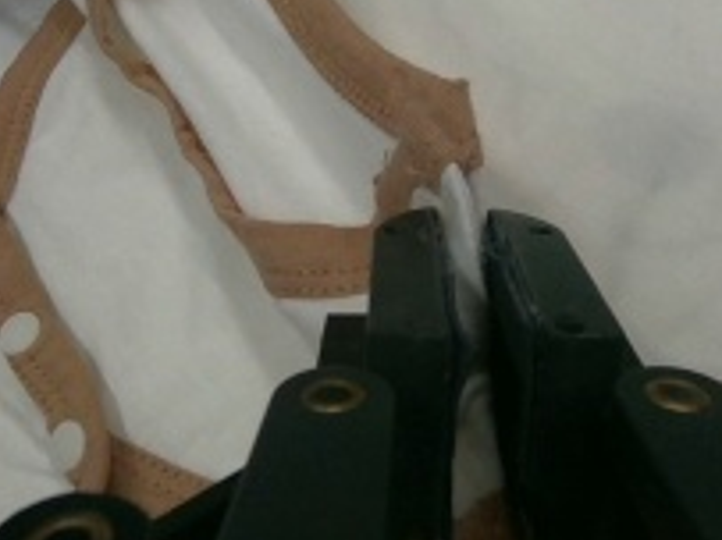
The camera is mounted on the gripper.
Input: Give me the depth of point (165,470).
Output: 0.145m from the camera.
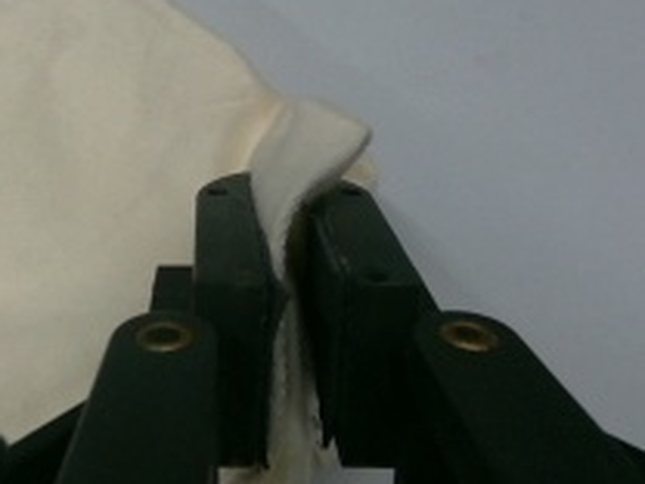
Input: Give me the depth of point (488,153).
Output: 0.159m from the camera.
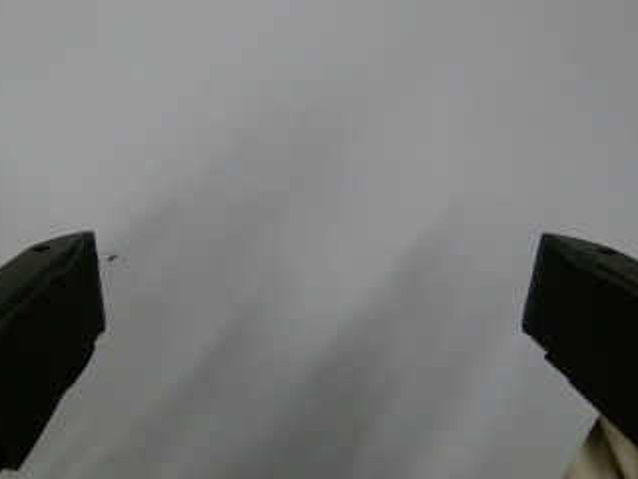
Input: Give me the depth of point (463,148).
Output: 0.161m from the camera.
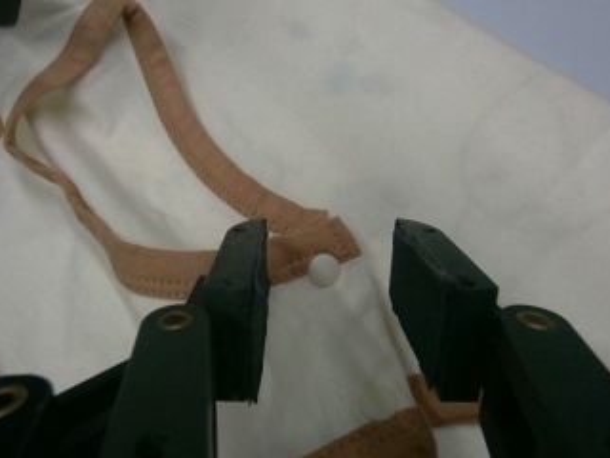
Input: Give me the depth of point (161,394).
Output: 0.053m from the camera.
